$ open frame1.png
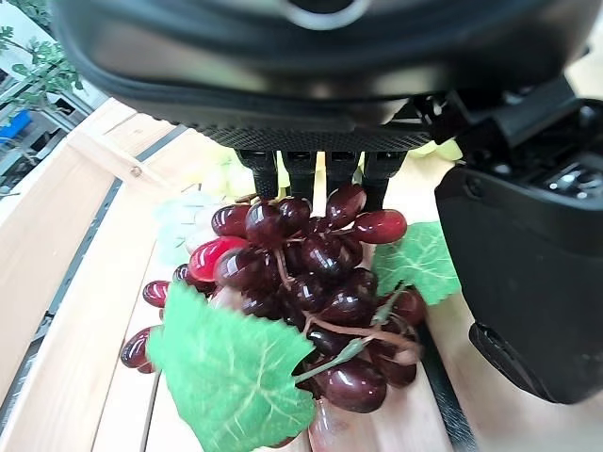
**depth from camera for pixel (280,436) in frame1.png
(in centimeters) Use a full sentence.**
The range from the camera to pixel (280,436) in frame1.png is 8.9 centimetres.

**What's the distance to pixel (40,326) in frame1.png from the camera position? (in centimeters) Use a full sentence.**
Relative to the camera, pixel (40,326) in frame1.png sits at a depth of 22.2 centimetres.

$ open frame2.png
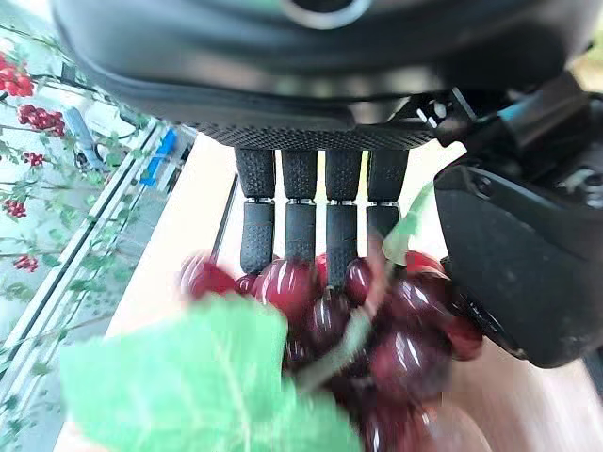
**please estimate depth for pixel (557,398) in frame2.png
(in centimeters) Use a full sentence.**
Along the camera's viewing axis, pixel (557,398) in frame2.png is 12.3 centimetres out.

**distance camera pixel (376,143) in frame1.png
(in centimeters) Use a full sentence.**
From the lens, pixel (376,143) in frame1.png is about 8.3 centimetres away.

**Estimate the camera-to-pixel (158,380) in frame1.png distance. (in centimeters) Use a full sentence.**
Along the camera's viewing axis, pixel (158,380) in frame1.png is 20.8 centimetres out.

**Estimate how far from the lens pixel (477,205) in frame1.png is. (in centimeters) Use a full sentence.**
Looking through the camera, pixel (477,205) in frame1.png is about 6.2 centimetres away.

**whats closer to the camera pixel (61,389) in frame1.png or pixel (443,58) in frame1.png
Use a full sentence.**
Between pixel (61,389) in frame1.png and pixel (443,58) in frame1.png, the one that comes first in depth is pixel (443,58) in frame1.png.

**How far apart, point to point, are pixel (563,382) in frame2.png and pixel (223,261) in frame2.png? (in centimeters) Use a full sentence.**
The Euclidean distance from pixel (563,382) in frame2.png to pixel (223,261) in frame2.png measures 28.9 centimetres.

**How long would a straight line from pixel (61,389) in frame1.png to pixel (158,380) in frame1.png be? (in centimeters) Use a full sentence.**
The estimated distance from pixel (158,380) in frame1.png to pixel (61,389) in frame1.png is 7.6 centimetres.

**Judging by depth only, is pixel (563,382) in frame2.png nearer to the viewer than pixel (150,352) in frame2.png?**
No.

